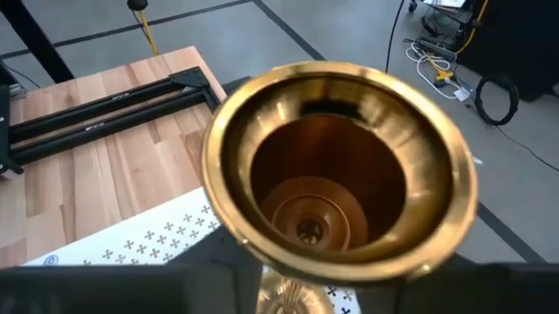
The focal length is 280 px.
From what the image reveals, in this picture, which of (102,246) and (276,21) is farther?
(276,21)

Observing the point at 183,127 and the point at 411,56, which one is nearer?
the point at 183,127

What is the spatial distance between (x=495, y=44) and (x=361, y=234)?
2.27 meters

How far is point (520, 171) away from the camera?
144.9cm

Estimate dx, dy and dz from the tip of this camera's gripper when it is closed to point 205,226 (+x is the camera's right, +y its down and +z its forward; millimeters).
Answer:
(-69, 36, 122)

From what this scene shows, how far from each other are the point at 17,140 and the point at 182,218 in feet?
1.31

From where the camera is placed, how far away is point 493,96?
1.76m

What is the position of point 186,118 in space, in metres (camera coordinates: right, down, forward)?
(-0.157, -0.071, 0.491)

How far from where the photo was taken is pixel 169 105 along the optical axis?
491 mm

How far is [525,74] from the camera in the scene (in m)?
1.72

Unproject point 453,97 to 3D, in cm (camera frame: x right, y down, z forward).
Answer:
(112.0, -39.5, 178.8)

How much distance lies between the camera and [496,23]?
168.7cm

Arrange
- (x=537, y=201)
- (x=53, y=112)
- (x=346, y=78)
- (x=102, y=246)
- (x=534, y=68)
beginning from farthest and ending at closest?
(x=534, y=68)
(x=537, y=201)
(x=53, y=112)
(x=102, y=246)
(x=346, y=78)

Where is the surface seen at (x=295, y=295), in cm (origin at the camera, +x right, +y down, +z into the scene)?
(1.2, 8.8, 18.4)

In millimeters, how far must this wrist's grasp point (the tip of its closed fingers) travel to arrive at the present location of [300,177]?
16

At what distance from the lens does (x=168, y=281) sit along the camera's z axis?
3.5cm

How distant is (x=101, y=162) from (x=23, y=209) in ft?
0.37

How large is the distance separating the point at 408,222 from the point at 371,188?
2.1cm

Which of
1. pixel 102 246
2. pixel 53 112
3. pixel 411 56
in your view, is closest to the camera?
pixel 102 246

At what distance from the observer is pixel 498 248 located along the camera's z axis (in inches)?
47.82

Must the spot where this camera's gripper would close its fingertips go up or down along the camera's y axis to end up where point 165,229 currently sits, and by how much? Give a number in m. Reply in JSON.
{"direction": "down", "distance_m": 0.039}

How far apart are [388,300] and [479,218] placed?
5.048ft

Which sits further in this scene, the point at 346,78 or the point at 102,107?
the point at 102,107

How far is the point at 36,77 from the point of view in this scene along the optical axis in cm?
188.0

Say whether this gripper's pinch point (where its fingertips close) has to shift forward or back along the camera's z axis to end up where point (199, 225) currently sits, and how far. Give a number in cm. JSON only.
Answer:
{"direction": "forward", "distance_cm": 12.2}

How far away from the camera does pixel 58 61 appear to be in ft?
3.84

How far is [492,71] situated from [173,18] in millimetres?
2413
